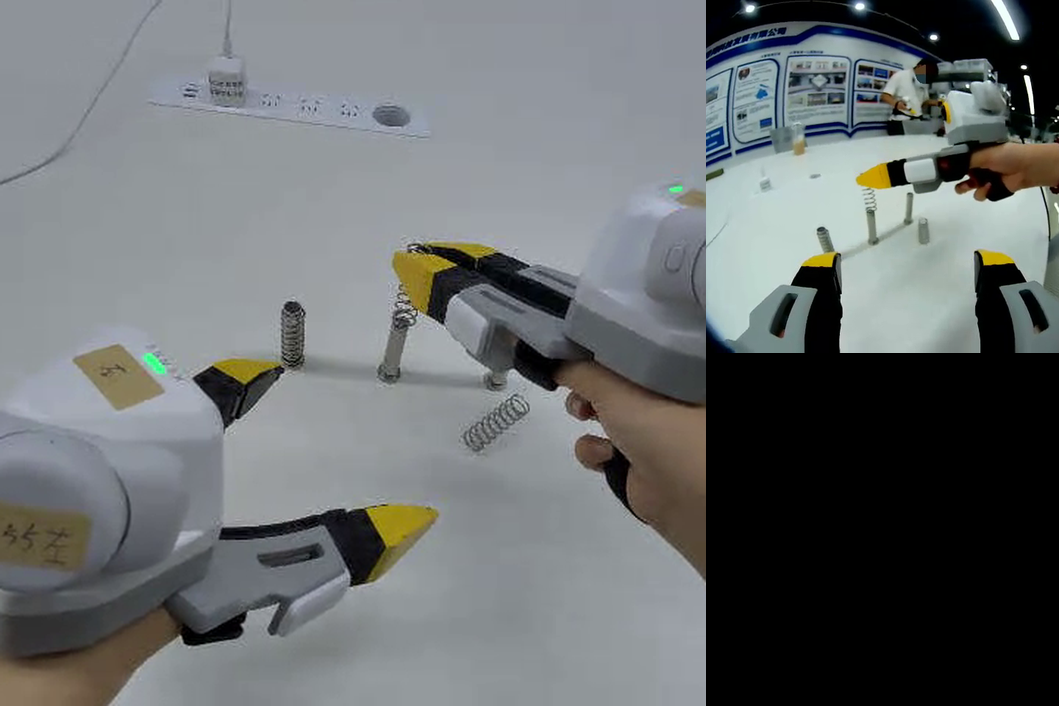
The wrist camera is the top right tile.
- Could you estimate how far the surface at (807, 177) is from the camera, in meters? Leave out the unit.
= 0.469
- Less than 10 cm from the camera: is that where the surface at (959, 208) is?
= nope
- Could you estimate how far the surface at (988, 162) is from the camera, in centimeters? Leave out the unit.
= 13.4
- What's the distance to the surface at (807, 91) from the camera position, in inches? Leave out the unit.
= 67.0
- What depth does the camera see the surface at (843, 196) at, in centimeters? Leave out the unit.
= 36.0
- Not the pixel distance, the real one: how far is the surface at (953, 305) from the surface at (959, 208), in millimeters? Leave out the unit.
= 222
